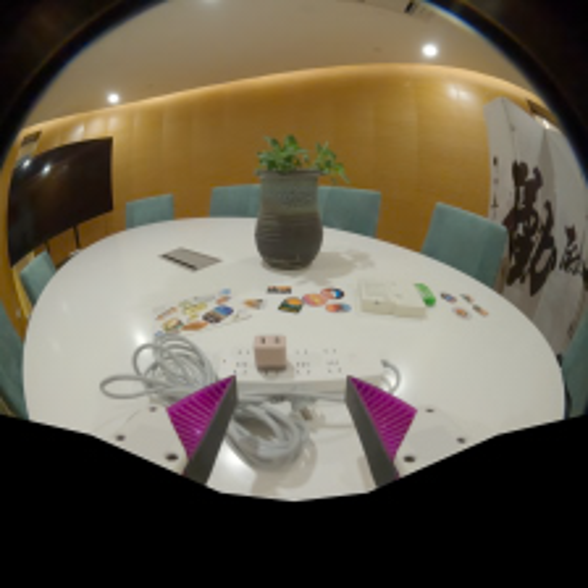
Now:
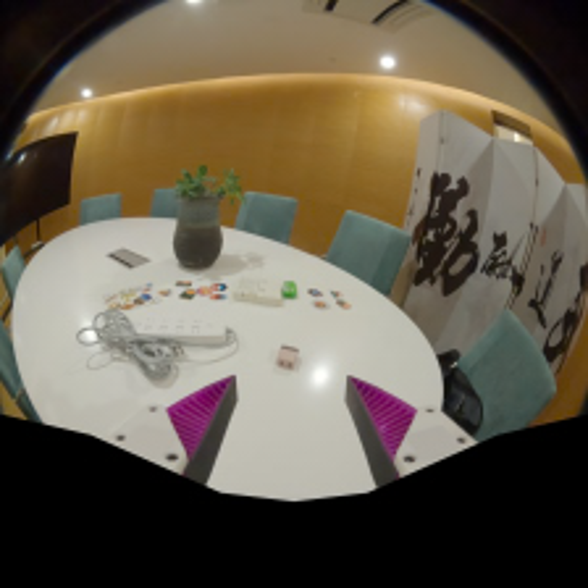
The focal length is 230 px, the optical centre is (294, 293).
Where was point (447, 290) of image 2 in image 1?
[533, 288]
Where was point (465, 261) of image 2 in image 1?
[547, 256]
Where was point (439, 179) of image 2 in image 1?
[519, 169]
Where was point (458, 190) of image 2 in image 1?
[535, 180]
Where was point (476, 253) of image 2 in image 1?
[554, 248]
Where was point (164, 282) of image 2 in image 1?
[248, 288]
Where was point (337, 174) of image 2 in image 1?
[405, 168]
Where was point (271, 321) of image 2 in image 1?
[424, 341]
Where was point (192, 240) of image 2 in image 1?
[286, 229]
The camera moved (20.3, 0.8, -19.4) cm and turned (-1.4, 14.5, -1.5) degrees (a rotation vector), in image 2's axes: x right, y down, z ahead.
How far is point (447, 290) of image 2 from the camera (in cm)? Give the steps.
In image 1: (533, 288)
Lens distortion: too large to triangulate
Depth by eye ≈ 130.3 cm
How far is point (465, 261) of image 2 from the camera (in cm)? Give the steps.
In image 1: (547, 256)
Lens distortion: too large to triangulate
Depth by eye ≈ 117.6 cm
